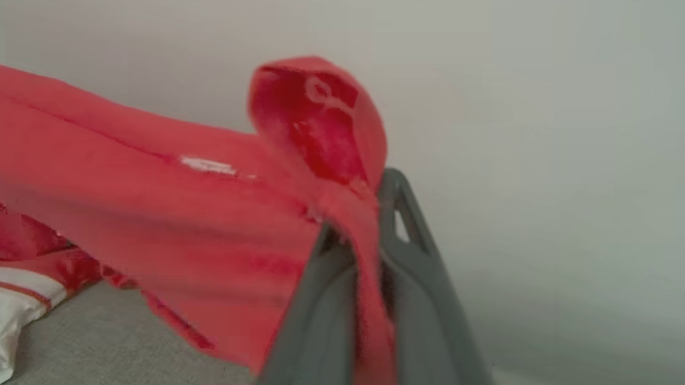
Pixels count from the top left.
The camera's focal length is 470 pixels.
camera range to the spot at (617, 284): 35.7 cm
deeper of the spot at (496, 106) and the spot at (100, 76): the spot at (100, 76)
the spot at (523, 177) depth from viewpoint: 31.1 cm
camera-to-spot at (642, 44) distance: 23.0 cm
camera-to-spot at (555, 26) distance: 23.7 cm
the spot at (639, 0) depth: 21.7 cm
